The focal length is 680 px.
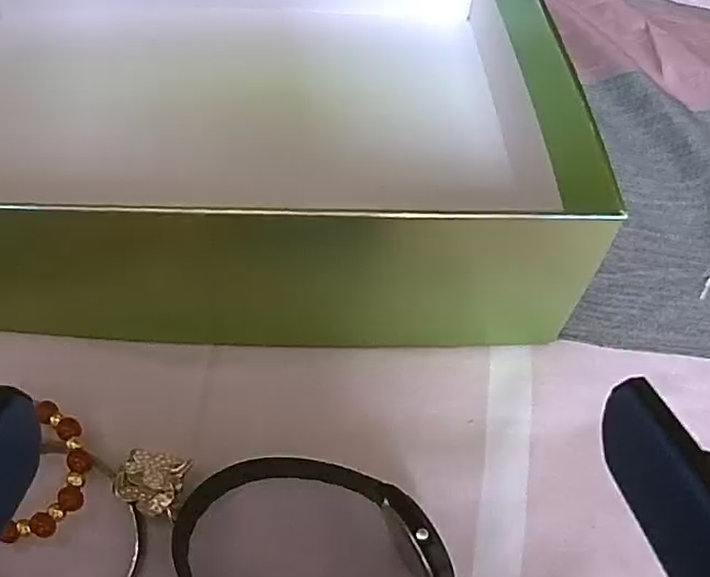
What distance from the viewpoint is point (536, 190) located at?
283mm

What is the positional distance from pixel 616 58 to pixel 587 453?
22.1 cm

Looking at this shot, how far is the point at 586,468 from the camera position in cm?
21.6

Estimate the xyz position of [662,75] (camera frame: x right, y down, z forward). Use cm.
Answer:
(17.1, -11.3, 33.2)

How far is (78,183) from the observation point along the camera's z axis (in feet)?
0.877

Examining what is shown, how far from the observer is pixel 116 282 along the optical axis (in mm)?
197

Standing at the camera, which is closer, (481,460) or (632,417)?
(632,417)

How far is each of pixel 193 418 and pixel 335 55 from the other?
198mm

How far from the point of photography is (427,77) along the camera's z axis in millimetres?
321

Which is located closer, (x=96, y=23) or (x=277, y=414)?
(x=277, y=414)

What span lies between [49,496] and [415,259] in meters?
0.138

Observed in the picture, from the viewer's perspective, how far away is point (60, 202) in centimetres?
26.2

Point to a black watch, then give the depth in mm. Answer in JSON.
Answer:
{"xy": [322, 554], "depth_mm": 196}

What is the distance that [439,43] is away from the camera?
13.25 inches

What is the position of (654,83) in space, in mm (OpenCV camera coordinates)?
(160, -104, 322)

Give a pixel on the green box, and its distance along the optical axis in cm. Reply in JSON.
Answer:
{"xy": [214, 269], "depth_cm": 19.3}

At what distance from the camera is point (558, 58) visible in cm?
22.6

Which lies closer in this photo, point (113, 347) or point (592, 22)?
point (113, 347)

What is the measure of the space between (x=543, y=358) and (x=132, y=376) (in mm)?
146
